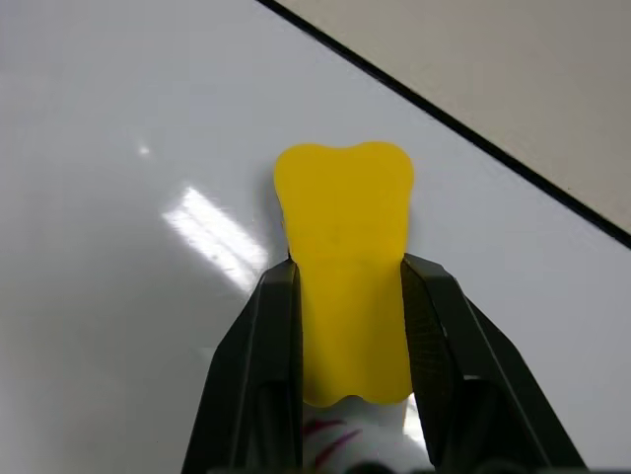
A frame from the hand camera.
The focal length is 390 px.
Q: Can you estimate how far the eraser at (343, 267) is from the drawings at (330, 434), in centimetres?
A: approx. 4.4 centimetres
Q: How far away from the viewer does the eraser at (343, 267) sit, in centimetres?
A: approx. 9.5 centimetres
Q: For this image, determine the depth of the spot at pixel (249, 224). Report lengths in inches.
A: approx. 4.6 inches
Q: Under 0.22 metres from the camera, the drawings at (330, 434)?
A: yes
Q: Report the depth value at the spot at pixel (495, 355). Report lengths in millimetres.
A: approx. 66 millimetres
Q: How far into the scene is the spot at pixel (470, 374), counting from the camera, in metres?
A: approx. 0.062 metres
